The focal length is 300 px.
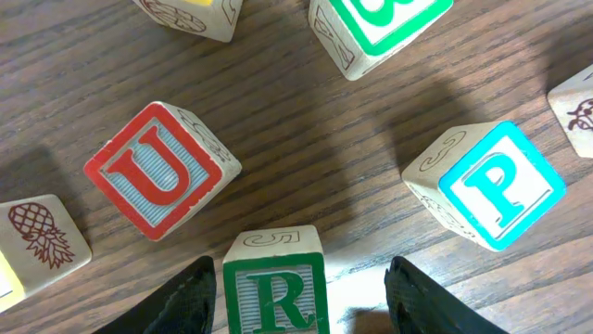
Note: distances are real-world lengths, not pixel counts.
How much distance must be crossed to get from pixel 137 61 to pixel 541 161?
138mm

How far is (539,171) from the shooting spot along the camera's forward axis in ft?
0.287

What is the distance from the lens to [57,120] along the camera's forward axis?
11.2 cm

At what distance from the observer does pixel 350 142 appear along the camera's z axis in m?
0.116

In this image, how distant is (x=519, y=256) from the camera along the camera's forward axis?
12.1cm

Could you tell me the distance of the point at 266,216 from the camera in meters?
0.116

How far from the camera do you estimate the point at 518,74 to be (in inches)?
4.58

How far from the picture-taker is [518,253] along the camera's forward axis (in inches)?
4.75

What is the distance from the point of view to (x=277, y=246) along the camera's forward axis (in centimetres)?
9.5

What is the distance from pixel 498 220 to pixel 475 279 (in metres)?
0.046

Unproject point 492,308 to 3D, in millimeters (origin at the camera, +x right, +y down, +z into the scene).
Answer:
(79, 58, 122)

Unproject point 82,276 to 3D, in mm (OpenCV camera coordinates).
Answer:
(-84, 42, 115)

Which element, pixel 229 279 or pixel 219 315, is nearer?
pixel 229 279

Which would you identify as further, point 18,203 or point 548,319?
point 548,319

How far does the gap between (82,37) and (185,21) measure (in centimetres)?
4.4

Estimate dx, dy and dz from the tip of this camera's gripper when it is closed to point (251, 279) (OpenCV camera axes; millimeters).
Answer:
(-13, -1, -9)

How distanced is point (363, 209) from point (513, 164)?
0.051 meters

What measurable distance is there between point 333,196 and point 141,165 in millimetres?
67

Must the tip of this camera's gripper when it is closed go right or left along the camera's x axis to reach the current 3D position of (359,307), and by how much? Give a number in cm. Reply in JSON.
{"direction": "right", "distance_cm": 2.5}

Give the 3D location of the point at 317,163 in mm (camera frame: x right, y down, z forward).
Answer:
(7, -1, 116)

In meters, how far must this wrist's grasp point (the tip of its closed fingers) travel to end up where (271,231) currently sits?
0.022

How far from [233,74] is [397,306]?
0.094 metres

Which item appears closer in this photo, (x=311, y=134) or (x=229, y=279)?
(x=229, y=279)

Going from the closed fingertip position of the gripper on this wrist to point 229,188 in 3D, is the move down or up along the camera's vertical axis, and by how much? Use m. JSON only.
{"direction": "up", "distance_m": 0.025}

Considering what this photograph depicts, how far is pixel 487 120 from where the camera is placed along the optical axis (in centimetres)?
11.7
